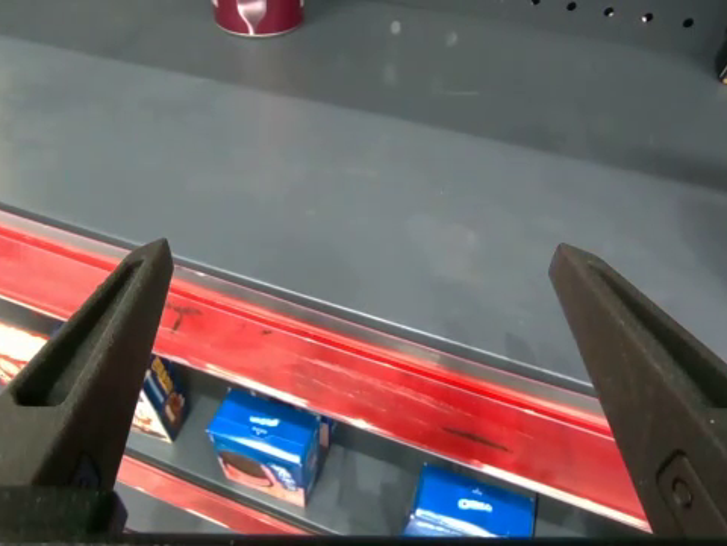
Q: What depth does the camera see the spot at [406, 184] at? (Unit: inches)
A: 10 in
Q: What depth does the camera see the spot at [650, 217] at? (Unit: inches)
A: 10 in
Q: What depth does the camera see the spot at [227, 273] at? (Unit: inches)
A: 8 in
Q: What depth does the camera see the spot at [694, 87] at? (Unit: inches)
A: 12 in
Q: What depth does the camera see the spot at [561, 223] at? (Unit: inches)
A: 9 in
